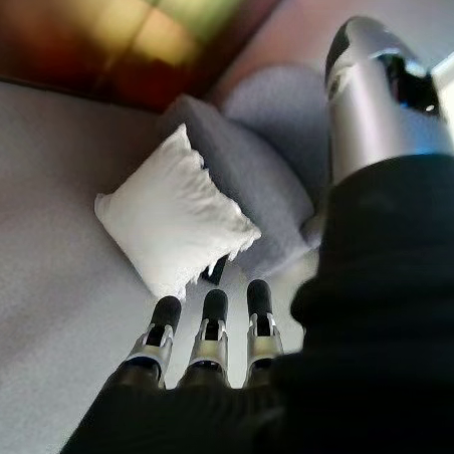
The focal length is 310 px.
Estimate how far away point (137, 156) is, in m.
1.250
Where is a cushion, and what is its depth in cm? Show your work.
Location: (169, 218)
Endpoints: (138, 168), (210, 266)
Size in pixels = sqrt((210 - 138)^2 + (266 - 168)^2) = 122 px
True size: about 34.4 cm
Depth = focal length * true size / size in pixels = 310 * 34.4 / 122 = 87.4 cm
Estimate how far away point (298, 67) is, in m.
1.172
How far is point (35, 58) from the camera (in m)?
1.053
